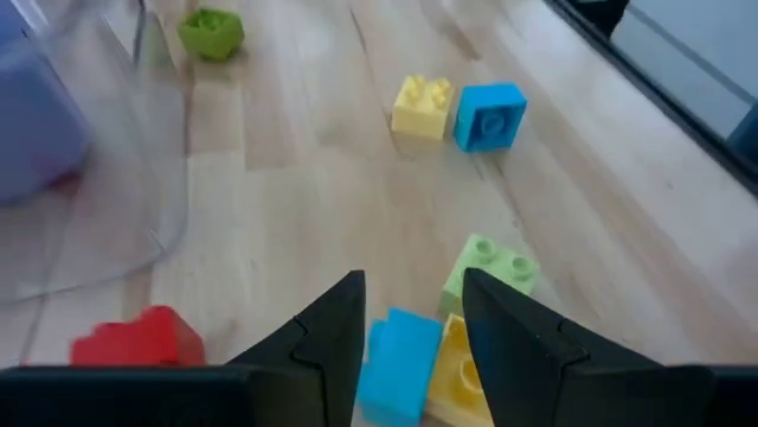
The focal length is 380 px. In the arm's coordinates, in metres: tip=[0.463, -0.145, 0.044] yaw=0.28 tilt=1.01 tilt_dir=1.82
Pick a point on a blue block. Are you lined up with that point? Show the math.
Blue block: at (397, 364)
Spot straight below the gripper: (408, 322)
Offset right in the image ≈ -0.004 m
Offset up in the image ≈ -0.013 m
Image right, in the arm's axes = (cos(yaw), sin(yaw)) = (cos(0.28), sin(0.28)) = (0.961, 0.276)
Image up, in the arm's axes = (-sin(yaw), cos(yaw)) = (-0.276, 0.961)
Move = offset right × image right + offset up × image up = -0.004 × (0.961, 0.276) + (-0.013) × (-0.276, 0.961) = (0.000, -0.014) m
Goal = tip + move = (0.463, -0.145) + (0.000, -0.014) = (0.463, -0.159) m
Length of the move = √(0.000² + (-0.014)²) = 0.014 m
Lined up (within 0.02 m)? 0.014 < 0.02, so yes
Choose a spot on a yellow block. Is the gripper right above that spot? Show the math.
Yellow block: at (456, 378)
Spot straight below the gripper: (408, 322)
Offset right in the image ≈ 0.016 m
Offset up in the image ≈ -0.015 m
Image right, in the arm's axes = (cos(yaw), sin(yaw)) = (cos(0.28), sin(0.28)) = (0.961, 0.276)
Image up, in the arm's axes = (-sin(yaw), cos(yaw)) = (-0.276, 0.961)
Move = offset right × image right + offset up × image up = 0.016 × (0.961, 0.276) + (-0.015) × (-0.276, 0.961) = (0.020, -0.010) m
Goal = tip + move = (0.463, -0.145) + (0.020, -0.010) = (0.483, -0.155) m
Length of the move = √(0.020² + (-0.010)²) = 0.022 m
Lined up (within 0.02 m)? 0.022 ≥ 0.02, so no
